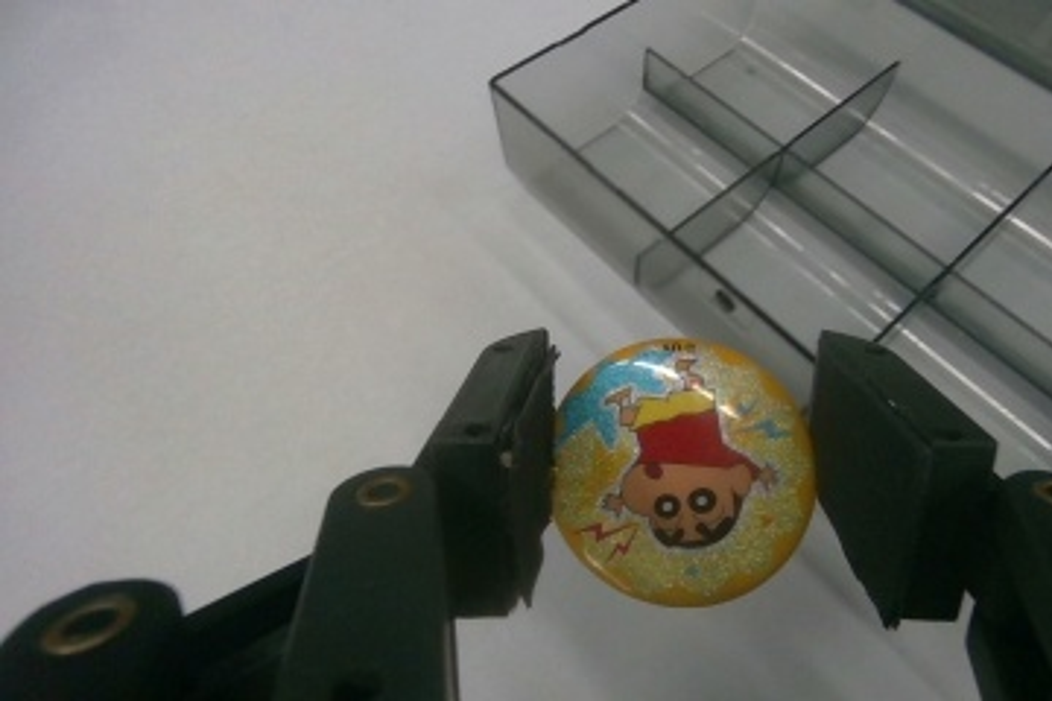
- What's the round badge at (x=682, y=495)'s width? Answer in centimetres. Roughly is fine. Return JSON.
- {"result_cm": 4}
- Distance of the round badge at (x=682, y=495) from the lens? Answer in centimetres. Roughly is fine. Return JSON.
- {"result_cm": 8}
